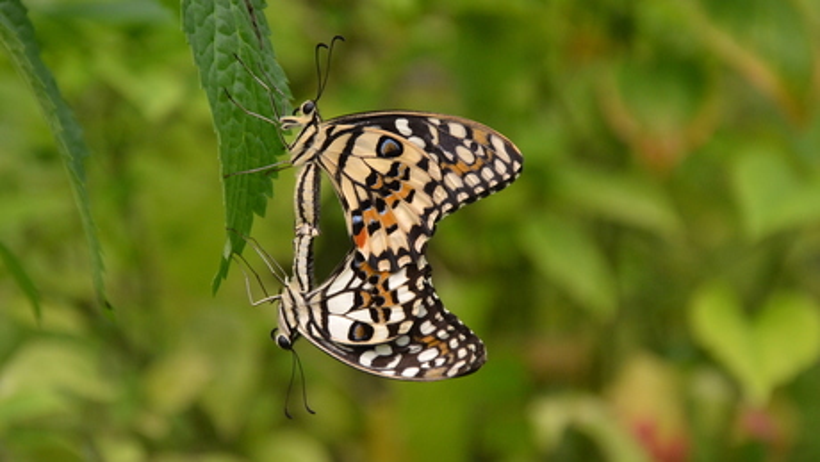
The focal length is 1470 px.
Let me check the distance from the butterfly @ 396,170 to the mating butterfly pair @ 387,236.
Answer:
0.6 inches
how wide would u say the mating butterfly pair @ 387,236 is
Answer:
2.2 inches
